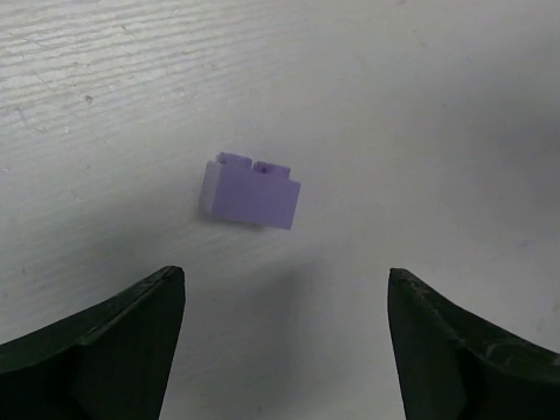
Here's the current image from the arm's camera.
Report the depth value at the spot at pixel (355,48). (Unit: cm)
20.9 cm
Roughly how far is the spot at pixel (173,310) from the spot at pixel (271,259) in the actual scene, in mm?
77 mm
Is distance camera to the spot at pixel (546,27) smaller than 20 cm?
no
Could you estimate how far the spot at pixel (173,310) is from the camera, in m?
0.141 m
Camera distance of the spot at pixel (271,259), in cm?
21.2 cm
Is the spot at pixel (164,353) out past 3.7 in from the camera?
yes
